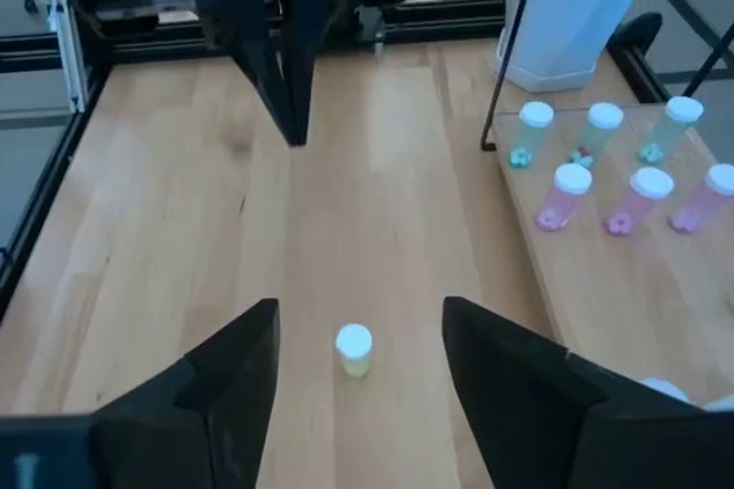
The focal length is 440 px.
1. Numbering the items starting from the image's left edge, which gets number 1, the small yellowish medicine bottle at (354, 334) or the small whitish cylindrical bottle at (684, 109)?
the small yellowish medicine bottle
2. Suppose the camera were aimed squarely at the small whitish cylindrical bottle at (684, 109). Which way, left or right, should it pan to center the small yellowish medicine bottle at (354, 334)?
left
